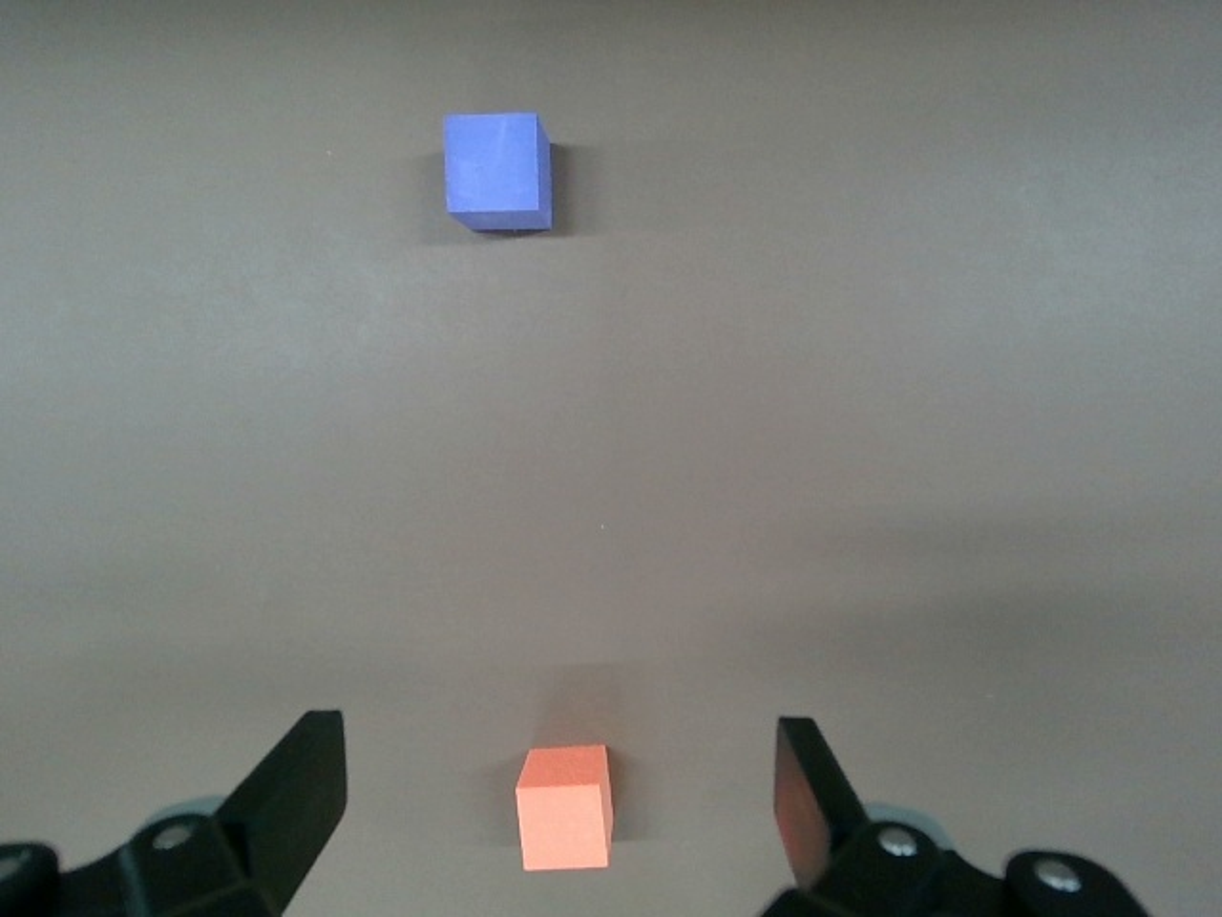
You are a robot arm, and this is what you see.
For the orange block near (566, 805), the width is 6.6 cm.
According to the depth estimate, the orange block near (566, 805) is 51.6 cm from the camera.
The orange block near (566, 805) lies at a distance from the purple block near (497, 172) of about 42.8 cm.
